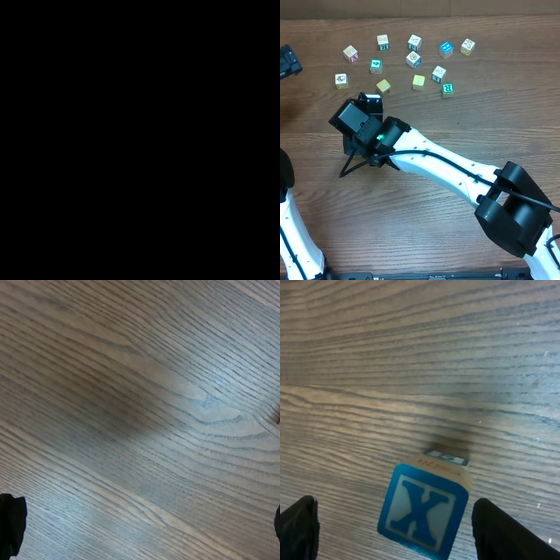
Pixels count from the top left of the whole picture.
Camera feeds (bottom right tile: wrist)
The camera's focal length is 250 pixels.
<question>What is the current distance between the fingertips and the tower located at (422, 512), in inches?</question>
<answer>The tower located at (422, 512) is 0.3 inches away.</answer>
